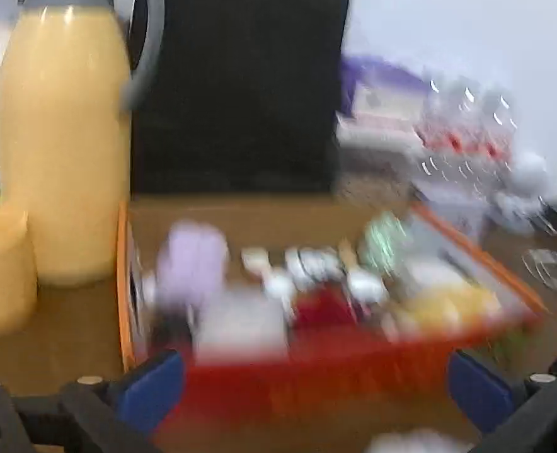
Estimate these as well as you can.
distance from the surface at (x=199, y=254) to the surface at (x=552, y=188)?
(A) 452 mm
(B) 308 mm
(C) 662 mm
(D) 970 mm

(C) 662 mm

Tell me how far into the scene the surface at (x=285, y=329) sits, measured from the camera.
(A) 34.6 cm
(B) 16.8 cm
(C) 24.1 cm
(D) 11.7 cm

(A) 34.6 cm

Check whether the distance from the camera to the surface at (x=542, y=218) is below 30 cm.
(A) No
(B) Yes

(A) No

